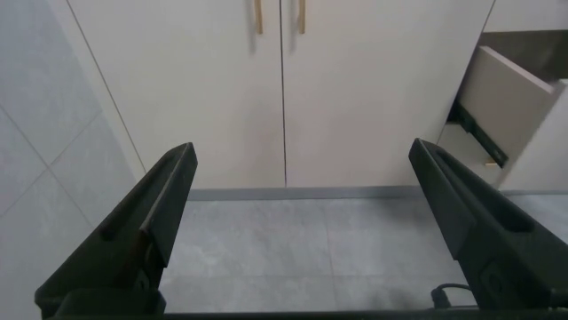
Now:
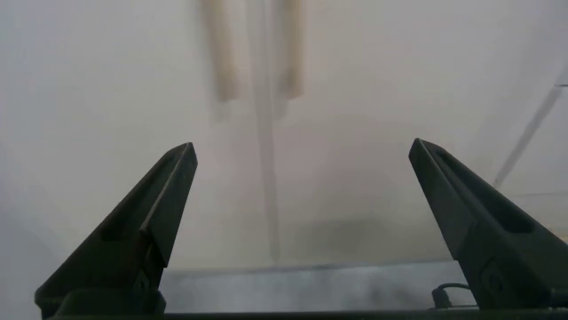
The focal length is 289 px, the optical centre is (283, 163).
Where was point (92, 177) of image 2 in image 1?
[171, 89]
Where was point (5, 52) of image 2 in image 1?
out of view
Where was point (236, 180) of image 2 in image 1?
[263, 97]
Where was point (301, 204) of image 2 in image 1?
[306, 121]
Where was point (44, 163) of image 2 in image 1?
[144, 76]
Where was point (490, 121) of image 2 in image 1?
[433, 59]
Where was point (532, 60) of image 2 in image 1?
[453, 15]
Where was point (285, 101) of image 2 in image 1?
[298, 37]
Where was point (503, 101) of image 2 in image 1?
[440, 44]
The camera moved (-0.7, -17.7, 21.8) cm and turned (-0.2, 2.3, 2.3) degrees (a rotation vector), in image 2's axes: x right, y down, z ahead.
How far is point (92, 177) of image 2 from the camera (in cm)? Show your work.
In image 1: (171, 89)
Lens distortion: small
Corrected for the turn = (171, 89) rotated by (0.2, -2.3, -2.3) degrees = (154, 92)
Shift in y = 92 − 177 = -85 px
Pixels from centre = 92 − 163 = -71 px
Depth = (focal length × move down − pixels from centre × move ahead) / shift = (289 × (-17.7) − (-71) × 21.8) / (-85) = (-5115.3 − (-1547.8)) / (-85) = -3567.5 / (-85) = 42.0 cm
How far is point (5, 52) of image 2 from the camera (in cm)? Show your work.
In image 1: out of view, so can't triangulate
Depth ≈ 28.8 cm
